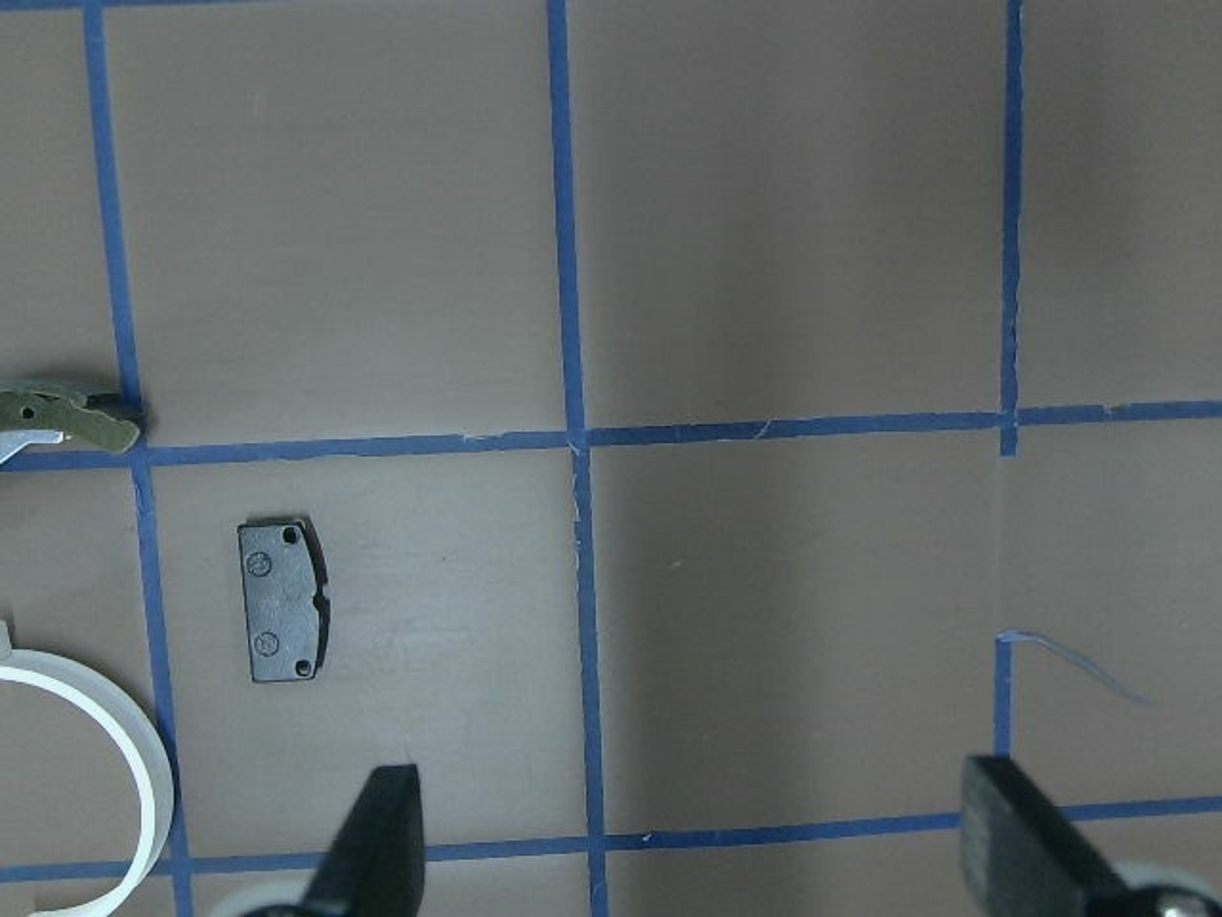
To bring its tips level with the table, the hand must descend 13.3 in.
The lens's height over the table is 19.3 in.
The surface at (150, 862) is 0.7 in above the table.
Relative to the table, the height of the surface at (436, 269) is 0.0 in.
